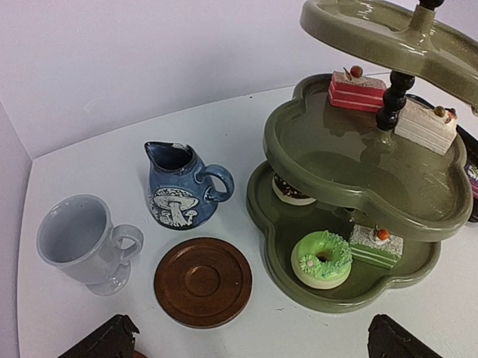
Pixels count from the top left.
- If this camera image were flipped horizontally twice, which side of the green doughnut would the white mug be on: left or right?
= left
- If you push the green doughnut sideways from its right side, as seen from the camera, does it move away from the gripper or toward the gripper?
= toward the gripper
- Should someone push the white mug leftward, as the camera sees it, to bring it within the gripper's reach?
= no
